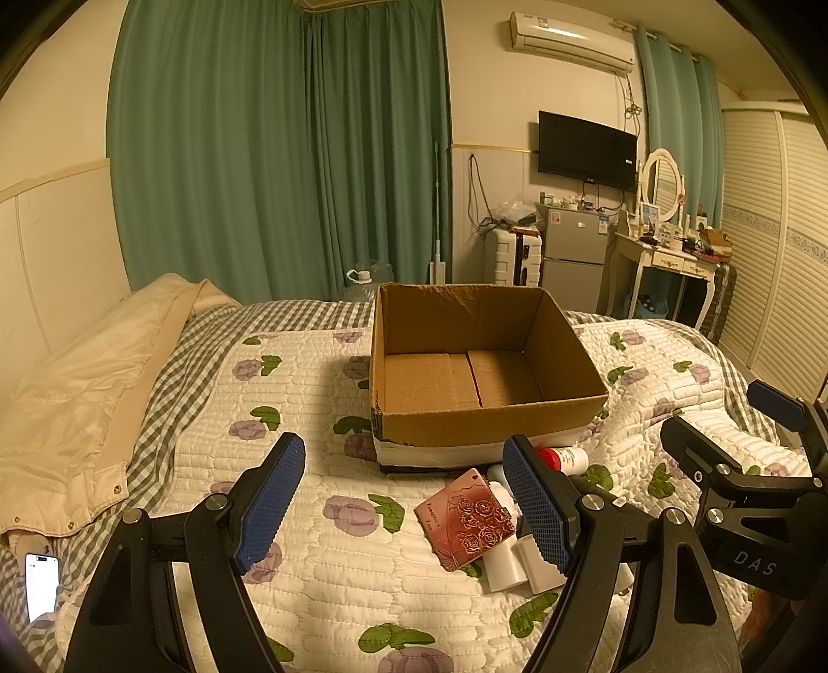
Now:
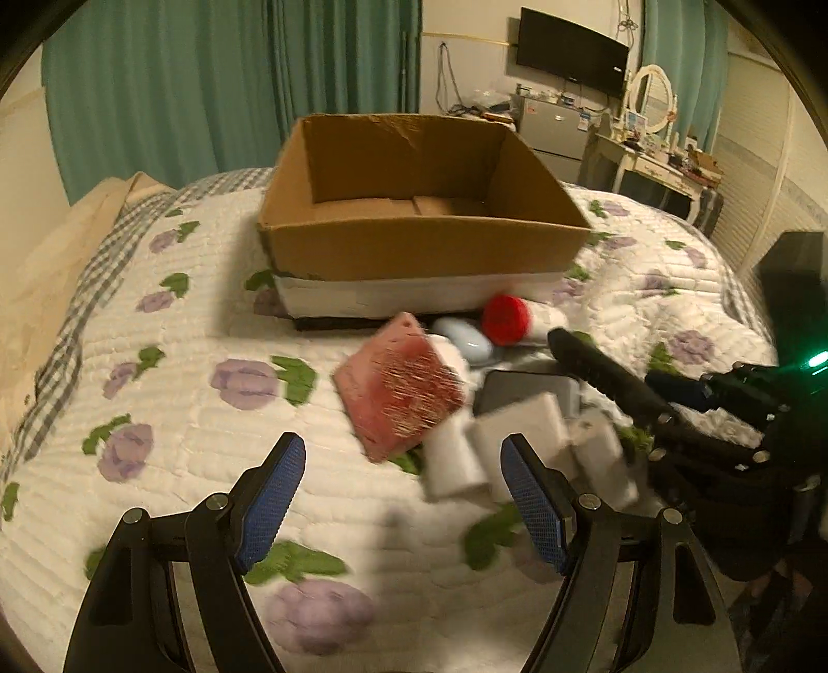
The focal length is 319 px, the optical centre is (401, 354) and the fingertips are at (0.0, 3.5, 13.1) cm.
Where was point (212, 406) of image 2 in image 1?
[329, 532]
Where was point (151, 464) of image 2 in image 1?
[281, 571]
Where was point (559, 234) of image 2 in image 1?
[584, 403]
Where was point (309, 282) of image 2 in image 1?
[402, 446]
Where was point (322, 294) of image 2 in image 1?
[410, 454]
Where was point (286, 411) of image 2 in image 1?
[386, 537]
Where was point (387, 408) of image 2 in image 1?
[459, 534]
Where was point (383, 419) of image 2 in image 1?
[456, 542]
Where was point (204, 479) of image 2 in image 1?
[330, 584]
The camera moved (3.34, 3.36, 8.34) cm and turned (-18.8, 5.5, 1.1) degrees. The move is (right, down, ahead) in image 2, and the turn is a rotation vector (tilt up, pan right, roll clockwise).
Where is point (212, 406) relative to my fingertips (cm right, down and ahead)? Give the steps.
In image 1: (329, 532)
Lens distortion: too large to triangulate
Depth by eye ~ 16.1 cm
Right of the camera ~ -11.0 cm
Down from the camera ~ 3.1 cm
From the fingertips = (right, down, depth) - fingertips = (-11.0, 3.1, 16.1) - (0.0, 3.5, 13.1) = (-11.0, -0.4, 3.0) cm
Is that point where the fingertips would close? no
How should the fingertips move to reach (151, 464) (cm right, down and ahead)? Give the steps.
In image 1: (281, 571)
Lens distortion: too large to triangulate
Depth by eye ~ 12.6 cm
Right of the camera ~ -13.7 cm
Down from the camera ~ 6.0 cm
From the fingertips = (right, down, depth) - fingertips = (-13.7, 6.0, 12.6) - (0.0, 3.5, 13.1) = (-13.7, 2.5, -0.5) cm
Is that point where the fingertips would close? no
